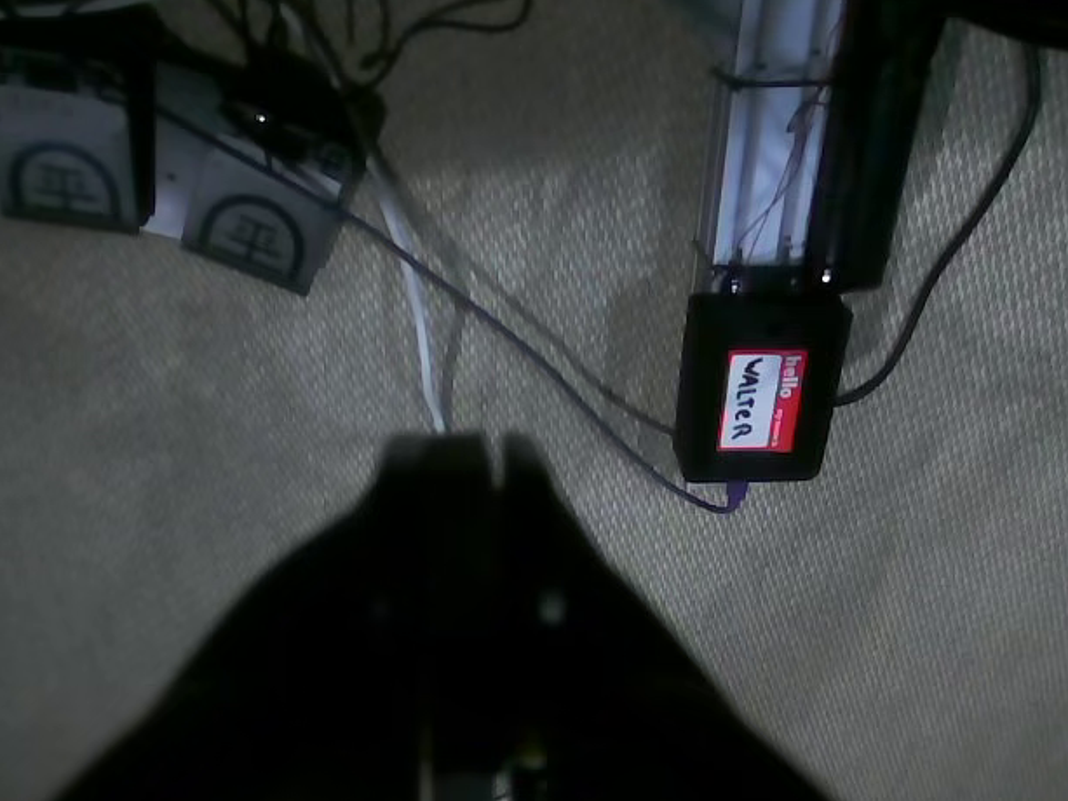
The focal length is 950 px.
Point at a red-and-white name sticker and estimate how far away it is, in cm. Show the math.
Pixel: (760, 396)
Edge pixels: (756, 451), (769, 349)
Size in the image = sqrt((769 - 756)^2 + (451 - 349)^2) = 103 px
True size: about 6.9 cm
Depth = focal length * true size / size in the image = 950 * 6.9 / 103 = 63.6 cm
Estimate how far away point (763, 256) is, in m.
0.600
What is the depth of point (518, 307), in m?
0.662
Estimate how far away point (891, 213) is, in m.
0.566
